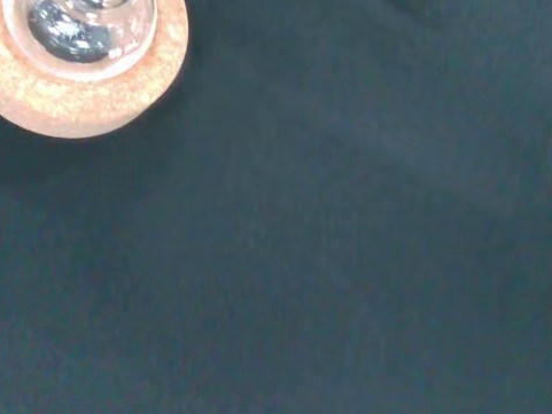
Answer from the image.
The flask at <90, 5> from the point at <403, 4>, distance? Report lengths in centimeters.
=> 17.4
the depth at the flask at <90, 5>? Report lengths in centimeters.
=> 21.8
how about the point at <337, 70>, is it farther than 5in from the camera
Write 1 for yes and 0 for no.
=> 1
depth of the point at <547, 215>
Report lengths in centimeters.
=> 36.7
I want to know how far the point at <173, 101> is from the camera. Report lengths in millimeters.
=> 285
